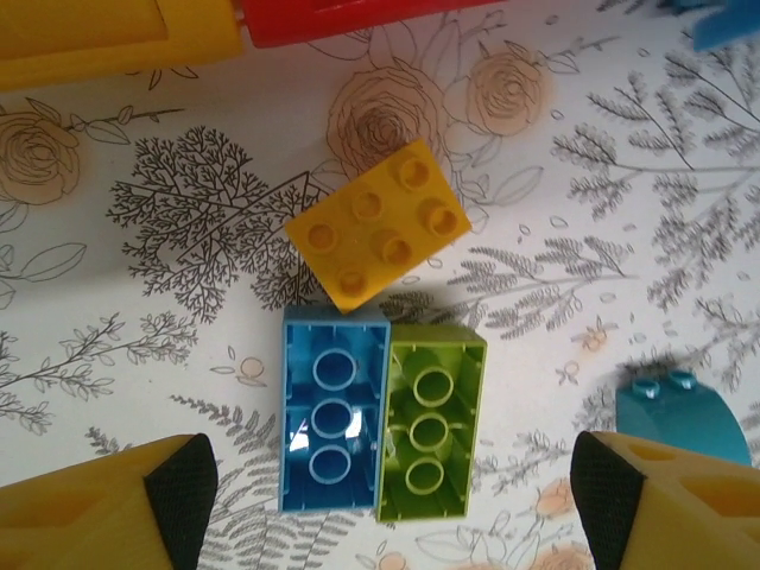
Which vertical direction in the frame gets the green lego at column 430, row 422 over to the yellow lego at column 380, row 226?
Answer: up
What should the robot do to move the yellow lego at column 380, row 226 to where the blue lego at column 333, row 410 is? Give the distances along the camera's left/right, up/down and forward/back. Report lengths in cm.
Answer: 1.5 to the left; 5.6 down; 1.0 forward
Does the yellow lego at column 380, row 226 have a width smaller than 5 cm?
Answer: Yes.
